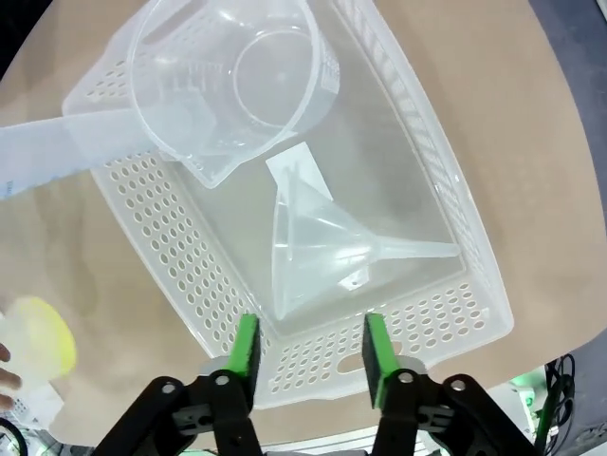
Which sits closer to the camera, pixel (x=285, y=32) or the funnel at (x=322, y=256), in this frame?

pixel (x=285, y=32)

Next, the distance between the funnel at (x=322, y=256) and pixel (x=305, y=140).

9.6 centimeters

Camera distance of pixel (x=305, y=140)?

25.2 centimeters

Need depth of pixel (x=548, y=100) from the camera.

20.2 centimeters

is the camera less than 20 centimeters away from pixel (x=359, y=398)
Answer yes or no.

no

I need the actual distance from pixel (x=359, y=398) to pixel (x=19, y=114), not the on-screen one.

51.5 centimeters

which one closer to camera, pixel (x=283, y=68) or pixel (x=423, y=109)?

pixel (x=423, y=109)

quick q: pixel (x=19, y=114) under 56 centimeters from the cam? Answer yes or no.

yes

